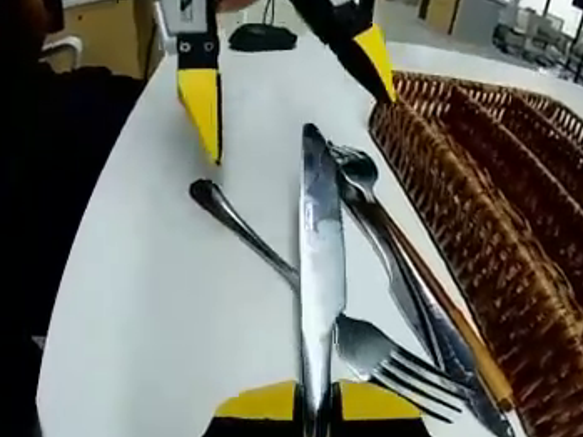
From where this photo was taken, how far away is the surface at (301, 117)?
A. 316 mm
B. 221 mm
A.
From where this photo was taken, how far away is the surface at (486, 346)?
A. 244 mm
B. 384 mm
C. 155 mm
C.
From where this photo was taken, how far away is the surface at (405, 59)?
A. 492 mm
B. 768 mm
A.
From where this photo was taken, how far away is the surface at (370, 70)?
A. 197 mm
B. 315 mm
A.
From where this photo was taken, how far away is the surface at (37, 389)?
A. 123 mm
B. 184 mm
A.
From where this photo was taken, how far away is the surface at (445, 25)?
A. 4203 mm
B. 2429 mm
A.
